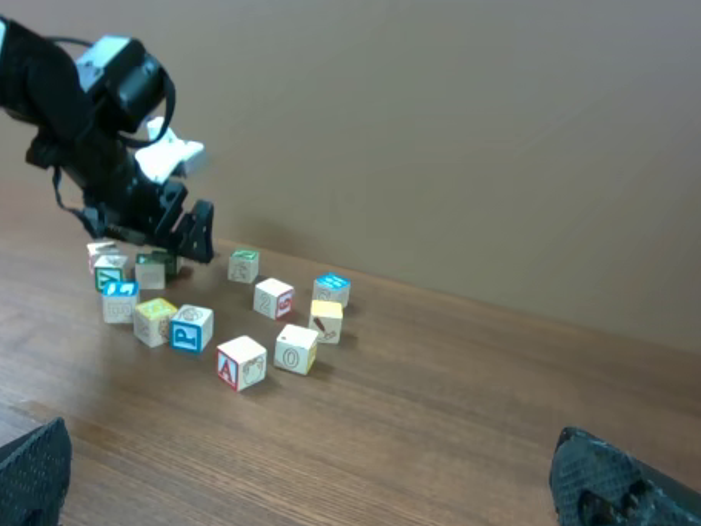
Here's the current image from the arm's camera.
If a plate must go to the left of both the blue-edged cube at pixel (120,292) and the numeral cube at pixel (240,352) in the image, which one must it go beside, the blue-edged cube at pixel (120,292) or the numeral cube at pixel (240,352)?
the blue-edged cube
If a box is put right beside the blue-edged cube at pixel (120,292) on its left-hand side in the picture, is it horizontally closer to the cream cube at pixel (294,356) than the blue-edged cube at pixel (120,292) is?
no
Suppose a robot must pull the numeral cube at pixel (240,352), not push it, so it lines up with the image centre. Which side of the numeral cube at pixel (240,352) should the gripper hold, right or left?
right
